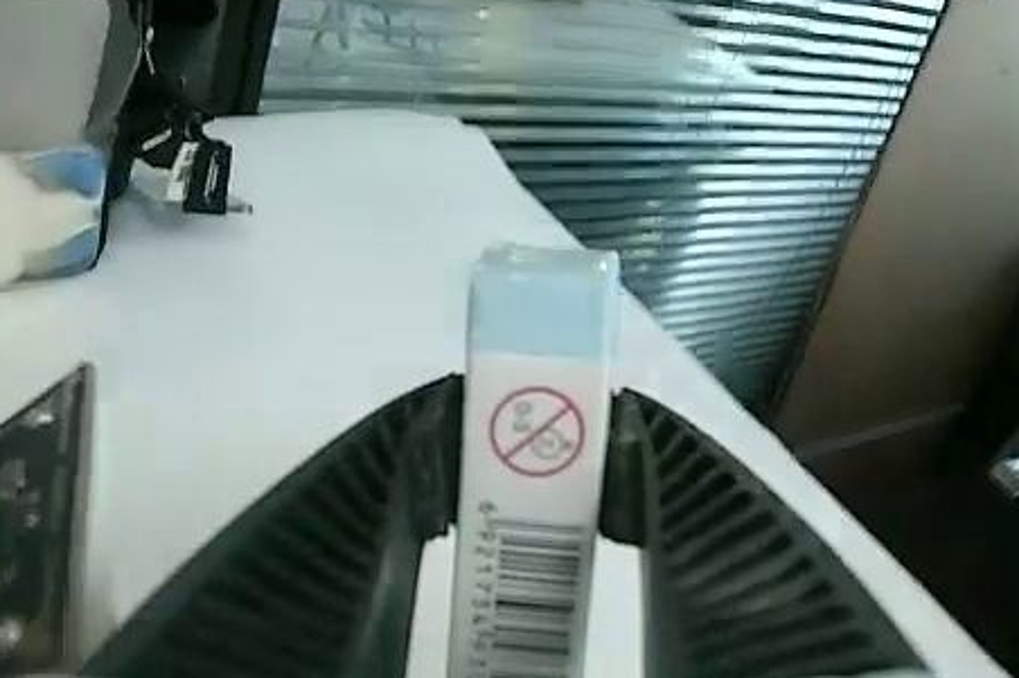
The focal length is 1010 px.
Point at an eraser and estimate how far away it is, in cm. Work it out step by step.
Pixel: (542, 314)
Opposite edges: (458, 505), (597, 519)
Apparent span = sqrt((597 - 458)^2 + (519 - 505)^2) = 140 px
True span ≈ 1.8 cm
Depth = focal length * true span / apparent span = 1010 * 1.8 / 140 = 13.0 cm
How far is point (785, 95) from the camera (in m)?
1.069
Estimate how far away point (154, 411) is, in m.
0.464
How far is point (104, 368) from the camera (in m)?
0.475
